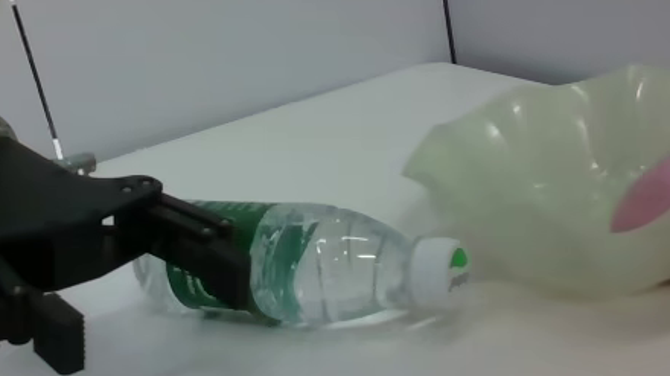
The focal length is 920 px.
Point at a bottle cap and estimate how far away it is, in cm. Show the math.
Pixel: (437, 265)
Endpoints: (439, 238), (439, 309)
Apparent size = 309 - 238 = 71 px
Actual size ≈ 3.3 cm
Distance = focal length * actual size / apparent size = 920 * 3.3 / 71 = 42.8 cm
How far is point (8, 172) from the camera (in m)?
0.369
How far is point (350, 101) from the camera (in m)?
0.862
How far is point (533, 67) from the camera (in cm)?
82.1
